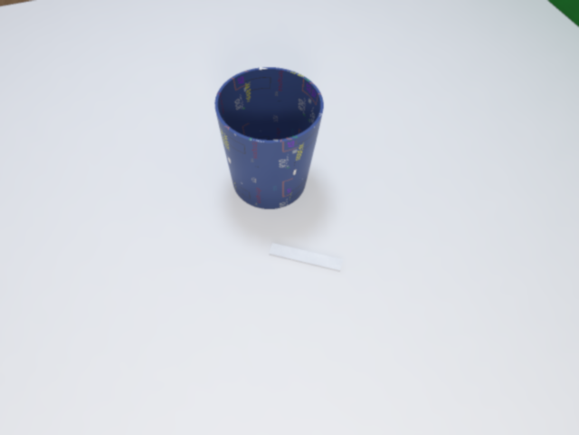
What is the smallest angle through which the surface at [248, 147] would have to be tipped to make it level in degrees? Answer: 86 deg
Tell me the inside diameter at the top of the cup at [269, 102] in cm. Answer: 8.1 centimeters
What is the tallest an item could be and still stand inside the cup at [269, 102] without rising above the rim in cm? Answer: 8.9 centimeters
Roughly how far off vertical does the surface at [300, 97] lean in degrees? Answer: 5 deg
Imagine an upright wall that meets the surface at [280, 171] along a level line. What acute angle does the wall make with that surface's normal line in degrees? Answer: 85 deg
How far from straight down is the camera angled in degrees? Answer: 35 deg
